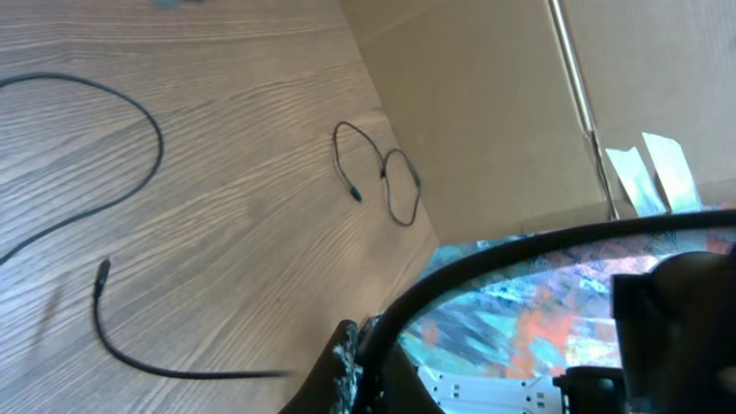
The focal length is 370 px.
From the lens, the point at (186, 217) is about 50 cm away.
The point at (462, 211) and the point at (223, 31) sit about 71 cm from each other.
The camera sees the point at (240, 189) at a depth of 58 cm.
The photo places the point at (462, 211) at a depth of 102 cm.
The range from the camera to the point at (179, 217) is 49 cm.
Of the point at (83, 196) and the point at (616, 159), the lower depth value goes to the point at (83, 196).
